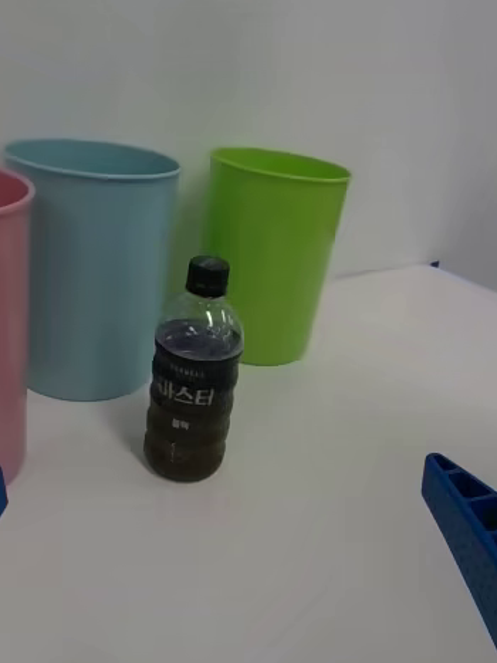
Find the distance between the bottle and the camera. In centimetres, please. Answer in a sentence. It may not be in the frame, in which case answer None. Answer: The bottle lies at roughly 41.2 centimeters from the camera.
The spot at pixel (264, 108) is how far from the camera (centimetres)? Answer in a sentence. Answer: The spot at pixel (264, 108) appears at a camera distance of 69.9 centimeters.
